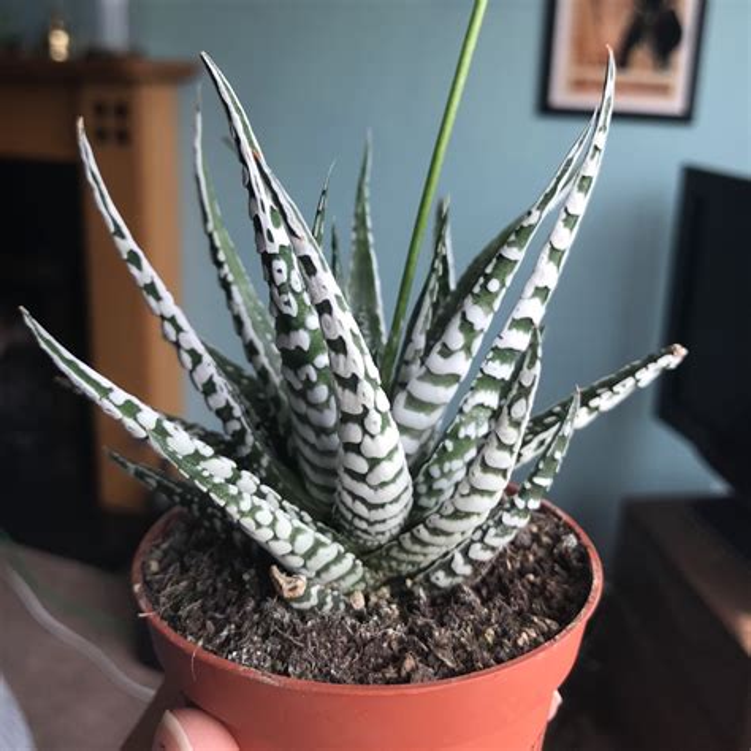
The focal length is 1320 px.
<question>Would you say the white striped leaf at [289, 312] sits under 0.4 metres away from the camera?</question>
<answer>Yes</answer>
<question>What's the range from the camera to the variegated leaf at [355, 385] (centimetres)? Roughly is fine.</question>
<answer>About 23 centimetres</answer>
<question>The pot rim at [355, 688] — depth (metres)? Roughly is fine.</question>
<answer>About 0.24 metres</answer>
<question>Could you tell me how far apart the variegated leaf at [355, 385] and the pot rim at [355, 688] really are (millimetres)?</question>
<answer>About 54 millimetres</answer>
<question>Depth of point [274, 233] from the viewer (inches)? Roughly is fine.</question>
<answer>About 9 inches</answer>
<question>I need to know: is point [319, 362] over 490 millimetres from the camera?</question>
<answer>No</answer>
